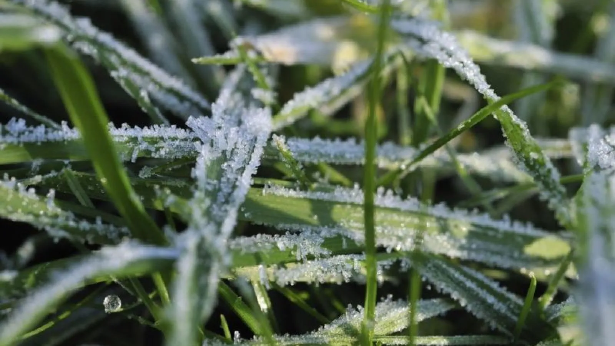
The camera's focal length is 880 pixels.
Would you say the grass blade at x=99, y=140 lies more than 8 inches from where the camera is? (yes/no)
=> No.
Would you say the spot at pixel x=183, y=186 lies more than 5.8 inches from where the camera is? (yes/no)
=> No.
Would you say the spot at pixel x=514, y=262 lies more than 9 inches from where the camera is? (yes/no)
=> No.
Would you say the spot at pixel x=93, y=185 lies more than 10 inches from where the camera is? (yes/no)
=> No.
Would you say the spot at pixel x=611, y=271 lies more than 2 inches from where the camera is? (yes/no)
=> Yes.
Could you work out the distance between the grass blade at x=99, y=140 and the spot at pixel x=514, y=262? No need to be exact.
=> It comes to 0.06 meters.
